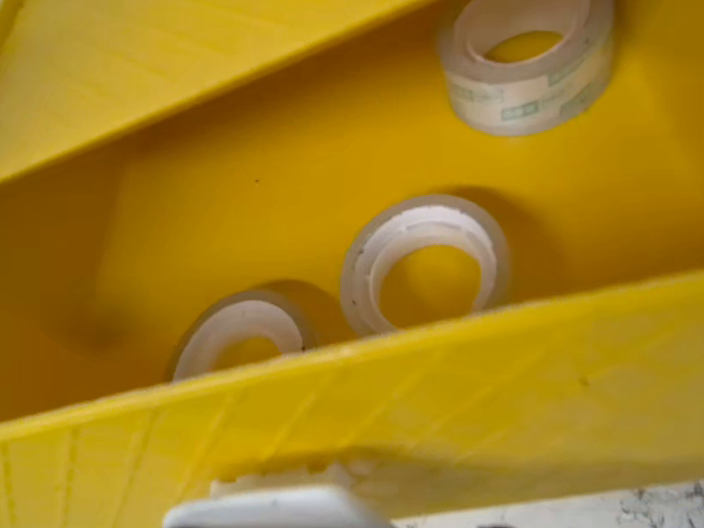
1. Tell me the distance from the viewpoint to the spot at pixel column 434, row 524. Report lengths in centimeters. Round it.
about 27 centimeters
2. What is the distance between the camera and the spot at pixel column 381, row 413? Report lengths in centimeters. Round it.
about 9 centimeters
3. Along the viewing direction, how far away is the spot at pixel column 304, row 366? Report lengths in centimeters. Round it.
about 8 centimeters
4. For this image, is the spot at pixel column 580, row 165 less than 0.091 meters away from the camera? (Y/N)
N
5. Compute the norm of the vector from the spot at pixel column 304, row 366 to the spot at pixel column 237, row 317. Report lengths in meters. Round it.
about 0.08 meters
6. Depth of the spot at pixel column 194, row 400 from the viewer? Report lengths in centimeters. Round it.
about 8 centimeters
